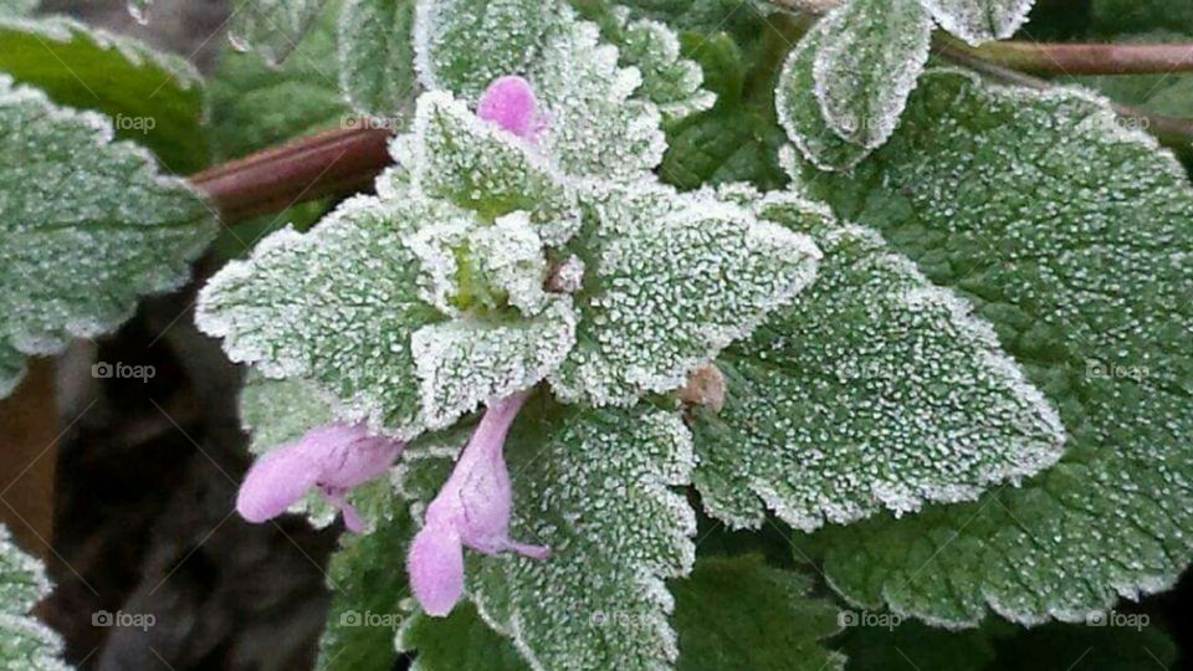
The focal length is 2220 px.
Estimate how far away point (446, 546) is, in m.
0.11
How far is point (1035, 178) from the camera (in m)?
0.13
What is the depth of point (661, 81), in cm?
13.1
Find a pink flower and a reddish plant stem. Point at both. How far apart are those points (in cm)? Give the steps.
Pink flower: at (469, 513), depth ~ 10.8 cm
Reddish plant stem: at (295, 173), depth ~ 15.0 cm
Difference across the image ~ 2.4 cm
Depth difference = 15.0 - 10.8 = 4.2 cm
Distance = sqrt(difference across the image**2 + depth difference**2) = sqrt(2.4**2 + 4.2**2) = 4.8 cm
